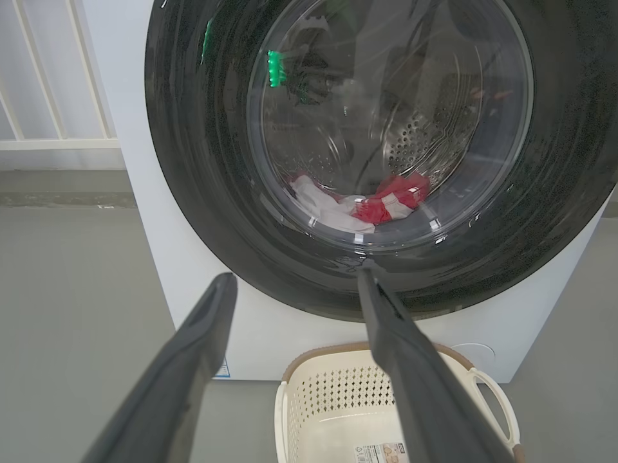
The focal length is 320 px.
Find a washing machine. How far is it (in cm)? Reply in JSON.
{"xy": [389, 136], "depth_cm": 40.3}
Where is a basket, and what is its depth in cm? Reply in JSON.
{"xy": [335, 410], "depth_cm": 50.9}
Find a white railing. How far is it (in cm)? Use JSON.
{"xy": [22, 143], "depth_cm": 105.2}
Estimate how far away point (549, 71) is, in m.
0.270
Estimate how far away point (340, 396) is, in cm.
50.8
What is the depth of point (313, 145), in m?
0.412
